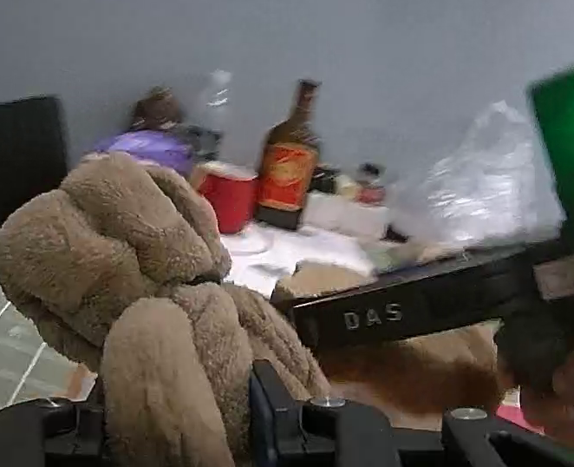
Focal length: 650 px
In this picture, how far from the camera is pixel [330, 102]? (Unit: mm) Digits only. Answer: 1199
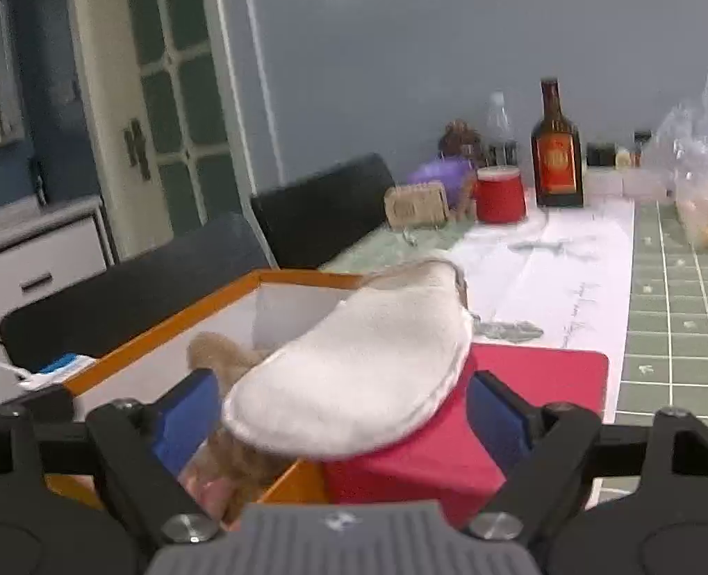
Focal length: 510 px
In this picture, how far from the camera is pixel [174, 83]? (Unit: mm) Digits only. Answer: 1675
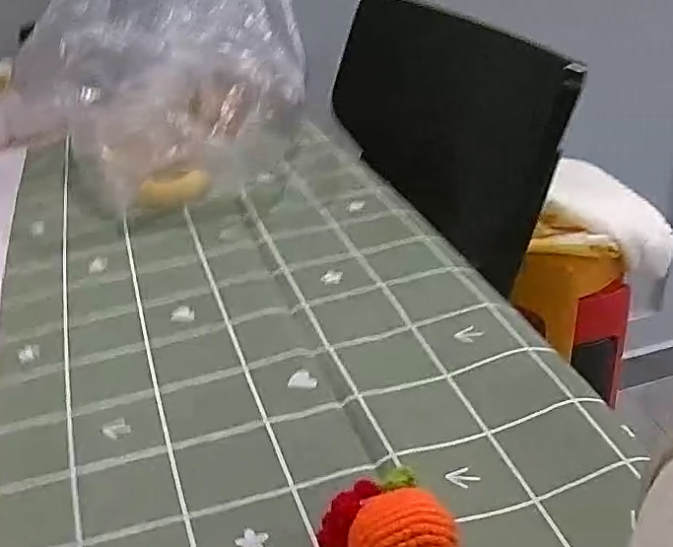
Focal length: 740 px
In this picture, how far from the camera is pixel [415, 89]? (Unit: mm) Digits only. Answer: 657
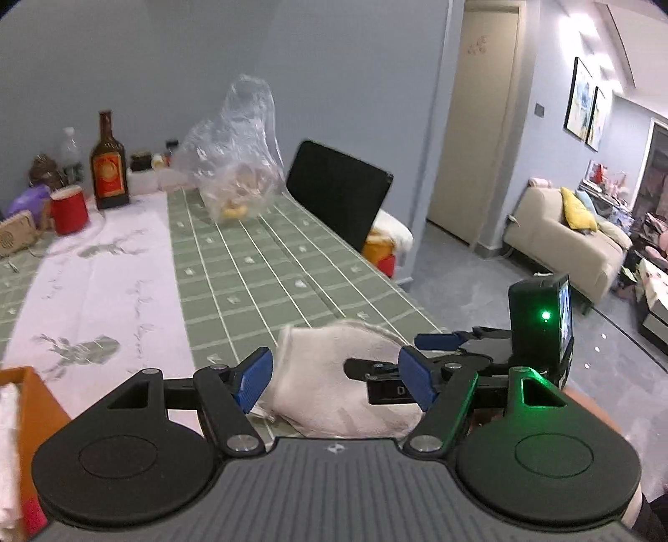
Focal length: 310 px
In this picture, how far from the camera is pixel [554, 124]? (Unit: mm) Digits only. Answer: 1901
